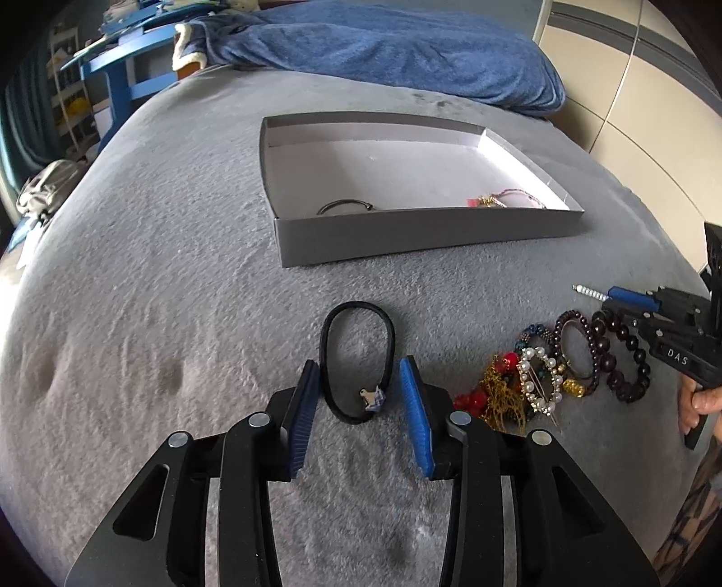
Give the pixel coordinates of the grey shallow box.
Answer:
(406, 235)

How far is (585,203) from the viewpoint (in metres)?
0.324

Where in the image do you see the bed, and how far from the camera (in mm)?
[158,271], 144 mm

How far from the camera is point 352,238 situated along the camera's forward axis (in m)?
0.151

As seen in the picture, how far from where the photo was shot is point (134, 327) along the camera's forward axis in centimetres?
11.9

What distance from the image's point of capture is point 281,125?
0.788 feet

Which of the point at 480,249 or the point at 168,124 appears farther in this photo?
the point at 168,124

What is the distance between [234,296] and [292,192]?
0.341ft

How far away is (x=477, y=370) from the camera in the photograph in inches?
5.38

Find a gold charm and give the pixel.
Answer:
[487,201]

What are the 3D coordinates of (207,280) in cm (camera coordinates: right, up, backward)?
(-9.1, 1.1, -14.7)

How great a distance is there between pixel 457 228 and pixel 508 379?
0.099 meters

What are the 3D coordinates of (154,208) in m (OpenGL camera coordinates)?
(-0.171, 0.074, -0.175)

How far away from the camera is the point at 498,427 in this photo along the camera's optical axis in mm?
111

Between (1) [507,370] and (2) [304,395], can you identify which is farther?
(1) [507,370]

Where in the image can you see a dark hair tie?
(345,206)

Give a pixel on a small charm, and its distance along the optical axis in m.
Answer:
[373,399], 0.120 m

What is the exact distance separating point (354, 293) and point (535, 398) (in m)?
0.116

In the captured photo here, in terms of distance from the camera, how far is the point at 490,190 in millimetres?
256

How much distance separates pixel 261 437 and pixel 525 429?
0.128 meters

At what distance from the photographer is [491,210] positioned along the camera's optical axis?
164 mm

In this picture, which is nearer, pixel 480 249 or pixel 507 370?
pixel 507 370

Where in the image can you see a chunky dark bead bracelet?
(625,356)
